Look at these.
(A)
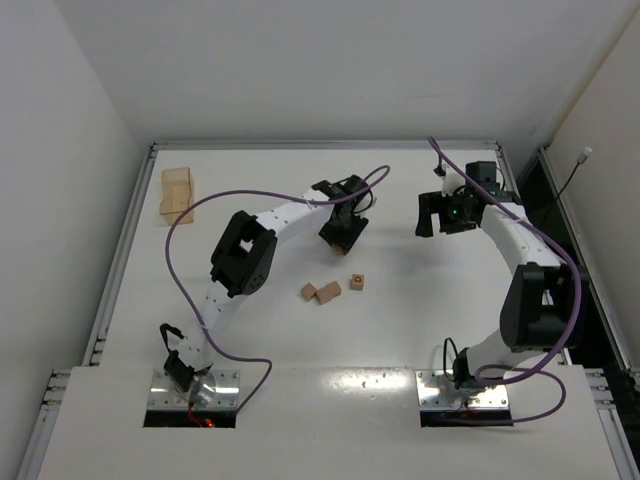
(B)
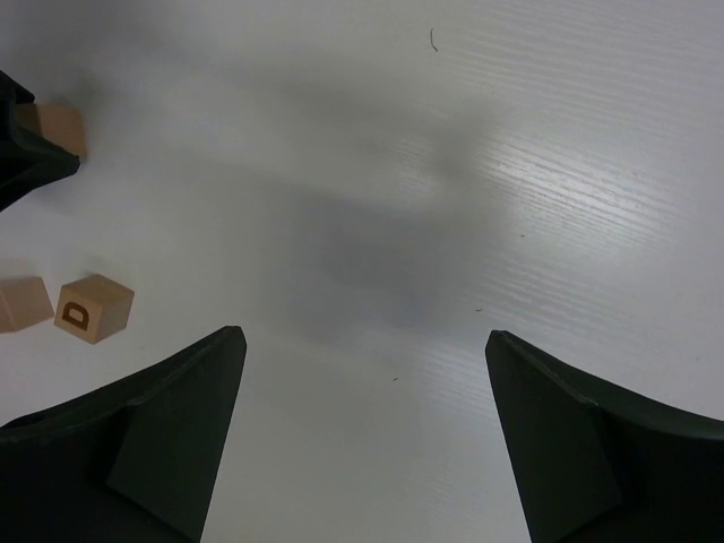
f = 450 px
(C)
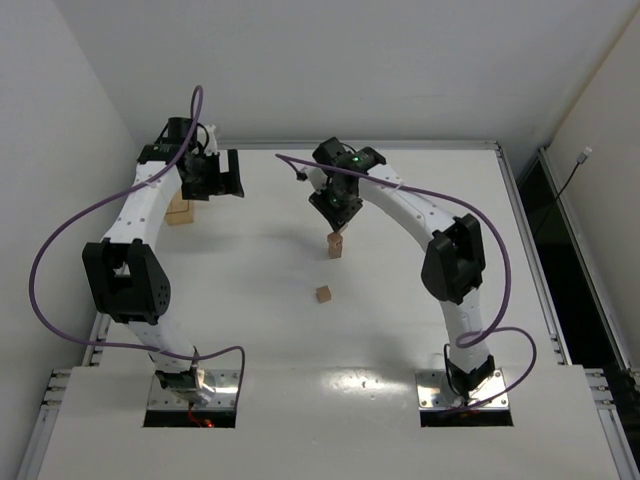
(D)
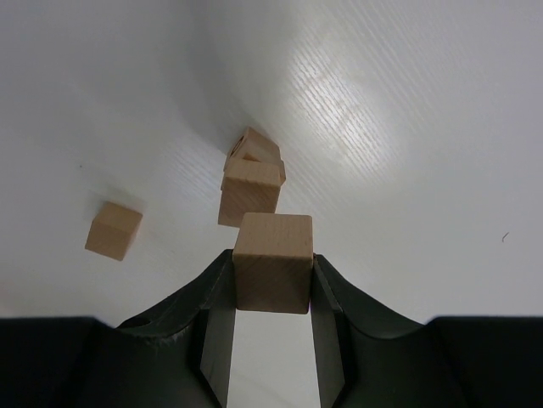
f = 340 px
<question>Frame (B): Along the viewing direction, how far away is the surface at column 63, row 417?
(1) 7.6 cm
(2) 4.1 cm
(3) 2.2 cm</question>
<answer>1</answer>
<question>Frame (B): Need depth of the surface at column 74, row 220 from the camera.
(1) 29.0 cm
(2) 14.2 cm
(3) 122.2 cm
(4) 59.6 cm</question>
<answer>1</answer>
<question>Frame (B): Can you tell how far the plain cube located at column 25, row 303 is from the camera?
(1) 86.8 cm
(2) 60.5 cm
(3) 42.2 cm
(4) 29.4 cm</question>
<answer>4</answer>
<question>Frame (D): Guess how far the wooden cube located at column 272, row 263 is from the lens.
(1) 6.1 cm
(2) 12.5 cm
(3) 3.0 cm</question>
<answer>2</answer>
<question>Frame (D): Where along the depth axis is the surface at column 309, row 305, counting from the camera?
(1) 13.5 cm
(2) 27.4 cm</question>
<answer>1</answer>
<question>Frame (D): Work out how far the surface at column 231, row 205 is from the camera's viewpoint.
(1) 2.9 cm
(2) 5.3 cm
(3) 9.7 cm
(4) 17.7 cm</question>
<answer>4</answer>
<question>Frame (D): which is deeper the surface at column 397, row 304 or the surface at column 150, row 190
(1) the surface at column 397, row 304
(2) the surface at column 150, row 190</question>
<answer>1</answer>
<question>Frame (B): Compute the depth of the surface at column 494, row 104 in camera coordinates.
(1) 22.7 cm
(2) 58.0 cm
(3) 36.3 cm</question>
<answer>1</answer>
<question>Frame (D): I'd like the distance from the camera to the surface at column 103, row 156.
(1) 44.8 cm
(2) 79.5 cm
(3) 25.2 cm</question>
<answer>3</answer>
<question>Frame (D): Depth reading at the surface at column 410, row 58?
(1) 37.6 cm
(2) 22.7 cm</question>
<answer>2</answer>
